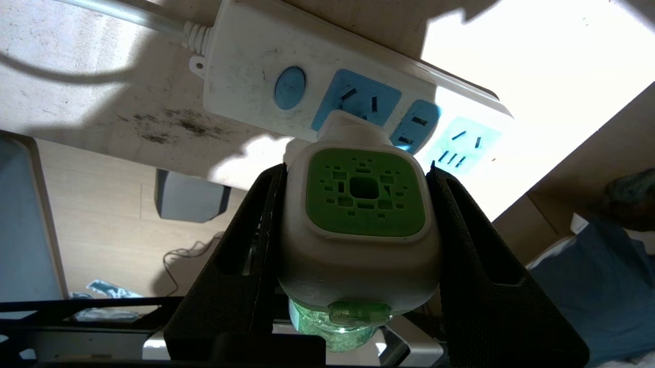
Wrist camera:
Question: Would you mind estimating how wide the round button is?
Answer: Around 1.3 centimetres

Question: What's your best estimate of how long the round button is?
Answer: Around 2.1 centimetres

Question: Could you estimate how far the round button is from the camera?
Answer: Around 15.6 centimetres

Question: Need depth of the power strip from the camera.
Answer: Around 15.0 centimetres

